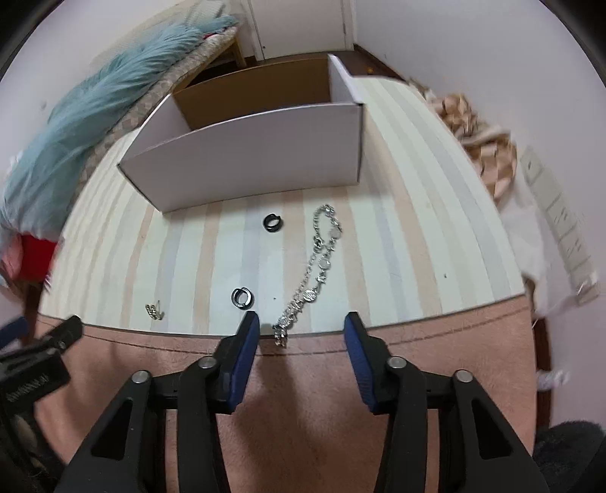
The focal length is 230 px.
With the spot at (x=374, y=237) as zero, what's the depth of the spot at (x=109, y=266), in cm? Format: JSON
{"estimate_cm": 2.5}

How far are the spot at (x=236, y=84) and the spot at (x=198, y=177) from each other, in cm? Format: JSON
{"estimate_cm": 12.1}

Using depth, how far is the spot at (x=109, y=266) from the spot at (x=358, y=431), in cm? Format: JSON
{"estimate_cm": 25.1}

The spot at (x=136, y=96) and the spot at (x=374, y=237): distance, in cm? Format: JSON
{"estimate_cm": 72.5}

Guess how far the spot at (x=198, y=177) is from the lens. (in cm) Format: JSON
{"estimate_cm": 15.6}

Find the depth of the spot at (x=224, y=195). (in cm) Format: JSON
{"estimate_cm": 17.8}

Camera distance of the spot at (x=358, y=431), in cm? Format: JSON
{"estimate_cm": 9.9}

